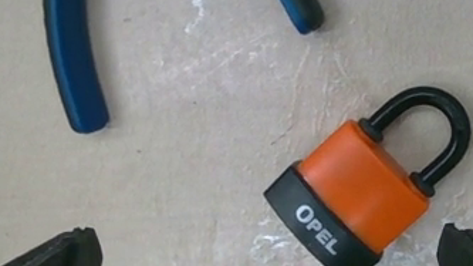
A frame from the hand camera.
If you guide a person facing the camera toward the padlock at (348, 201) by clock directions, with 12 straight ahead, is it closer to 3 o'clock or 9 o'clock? 9 o'clock
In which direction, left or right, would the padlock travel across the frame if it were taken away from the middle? right
